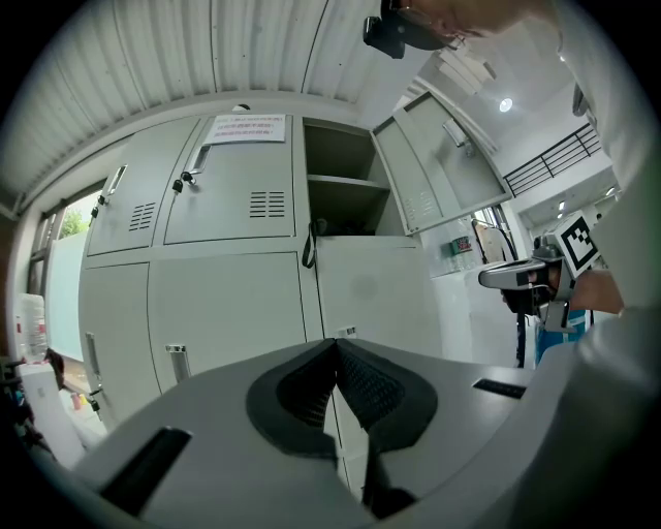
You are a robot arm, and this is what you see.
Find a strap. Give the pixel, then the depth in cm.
x=307, y=248, 27.9 cm
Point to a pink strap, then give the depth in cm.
can't see any pink strap
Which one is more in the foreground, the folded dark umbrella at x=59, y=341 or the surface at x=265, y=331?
no folded dark umbrella in view
